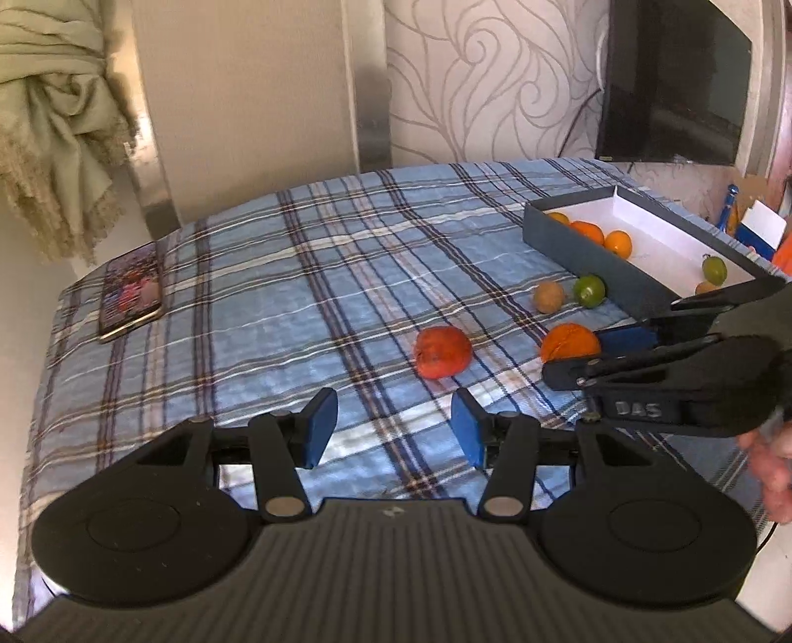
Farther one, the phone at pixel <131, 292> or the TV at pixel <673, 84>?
That would be the TV.
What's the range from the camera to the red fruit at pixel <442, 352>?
21.5 centimetres or so.
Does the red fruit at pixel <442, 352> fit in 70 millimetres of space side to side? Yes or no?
Yes
